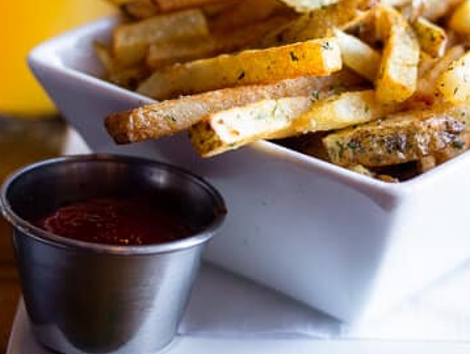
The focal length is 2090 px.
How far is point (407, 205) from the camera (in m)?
0.521
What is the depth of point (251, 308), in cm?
56.4
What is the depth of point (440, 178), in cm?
52.6
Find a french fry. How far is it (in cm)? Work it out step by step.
Pixel: (205, 107)
Edges: (108, 130), (334, 78)
Apparent size = sqrt((334 - 108)^2 + (130 - 78)^2) = 232 px
Real size: about 6.0 cm
Distance from the camera = focal length * real size / apparent size = 2090 * 6.0 / 232 = 54.1 cm
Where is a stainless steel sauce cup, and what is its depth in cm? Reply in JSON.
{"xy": [100, 273], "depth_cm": 52.0}
